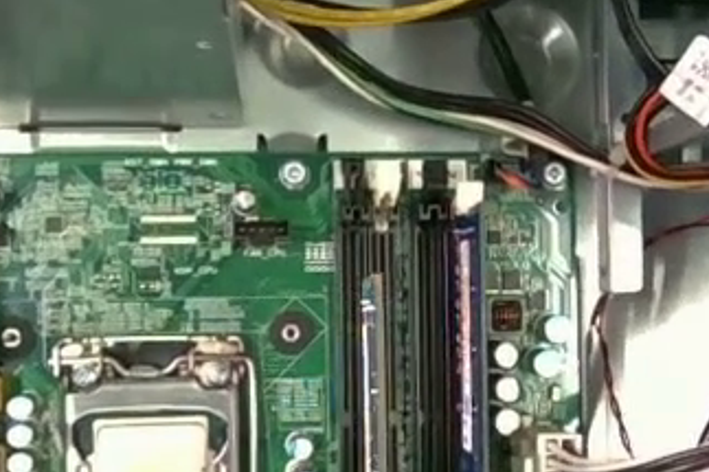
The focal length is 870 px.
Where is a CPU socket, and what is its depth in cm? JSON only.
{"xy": [163, 411], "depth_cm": 23.2}
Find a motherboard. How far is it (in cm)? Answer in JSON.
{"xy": [69, 437], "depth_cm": 22.9}
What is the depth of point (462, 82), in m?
0.253
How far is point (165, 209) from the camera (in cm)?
23.7
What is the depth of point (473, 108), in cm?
23.9
